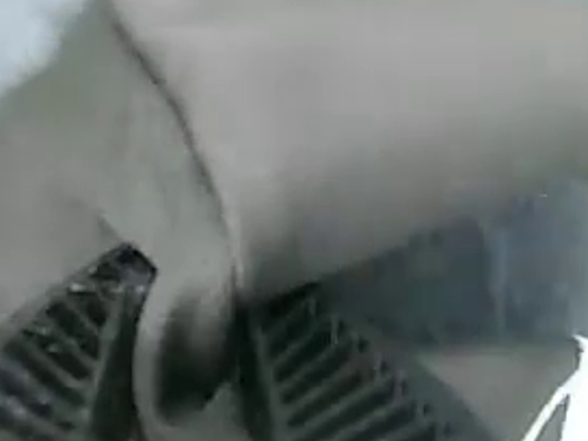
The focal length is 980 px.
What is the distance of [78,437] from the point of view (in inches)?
3.85

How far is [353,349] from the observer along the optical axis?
0.113 m

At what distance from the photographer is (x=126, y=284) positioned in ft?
0.405

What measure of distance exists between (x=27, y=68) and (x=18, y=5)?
1.4 cm

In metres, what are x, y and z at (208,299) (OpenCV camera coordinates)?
(-0.011, 0.010, 0.125)

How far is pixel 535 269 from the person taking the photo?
0.690ft

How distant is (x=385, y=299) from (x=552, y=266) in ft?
0.119

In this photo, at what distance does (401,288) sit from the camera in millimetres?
206

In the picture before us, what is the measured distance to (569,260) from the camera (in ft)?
0.689

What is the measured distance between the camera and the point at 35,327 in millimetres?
112

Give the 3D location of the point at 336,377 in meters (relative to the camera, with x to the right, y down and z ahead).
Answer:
(0.005, 0.017, 0.108)

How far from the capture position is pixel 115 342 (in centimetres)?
11.3

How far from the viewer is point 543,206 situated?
209mm

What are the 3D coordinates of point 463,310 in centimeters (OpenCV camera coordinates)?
(3.5, 1.9, 21.0)
